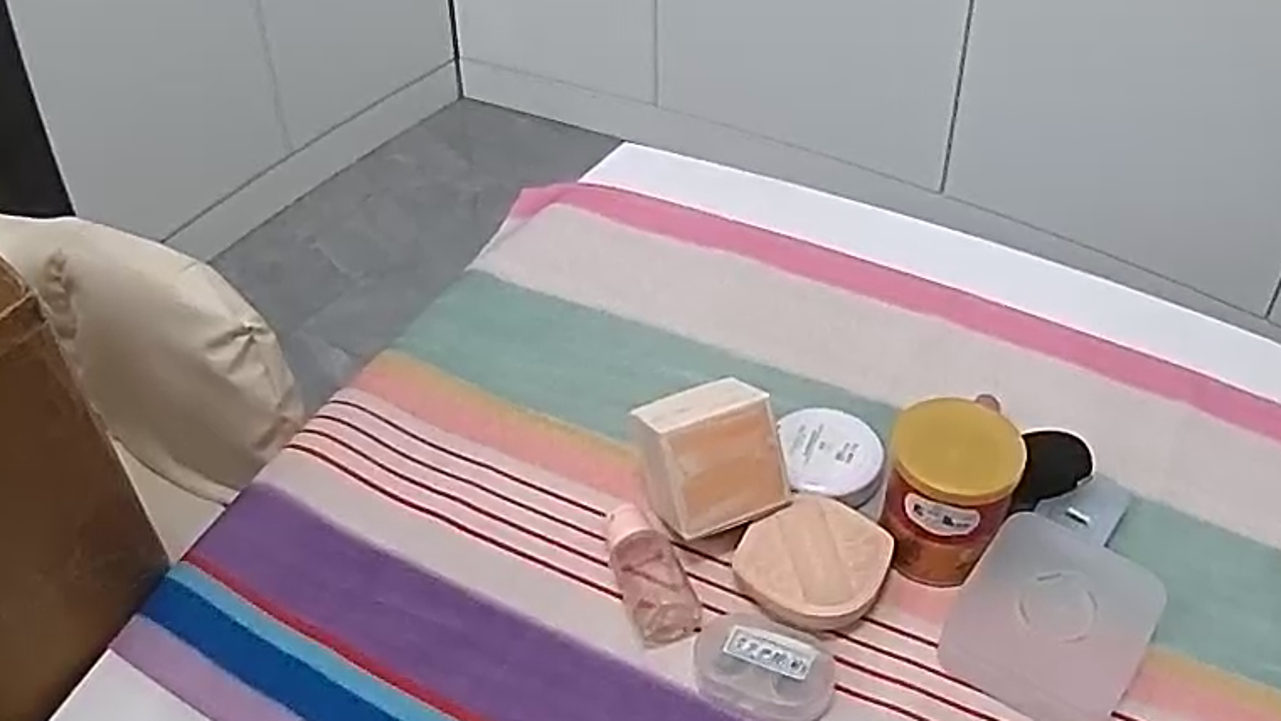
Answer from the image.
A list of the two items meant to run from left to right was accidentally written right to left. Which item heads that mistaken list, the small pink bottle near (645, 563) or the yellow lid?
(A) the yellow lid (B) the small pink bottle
A
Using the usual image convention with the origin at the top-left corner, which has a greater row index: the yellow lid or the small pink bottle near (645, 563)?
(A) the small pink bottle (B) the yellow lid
A
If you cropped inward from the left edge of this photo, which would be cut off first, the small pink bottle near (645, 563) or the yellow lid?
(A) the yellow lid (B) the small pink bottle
B
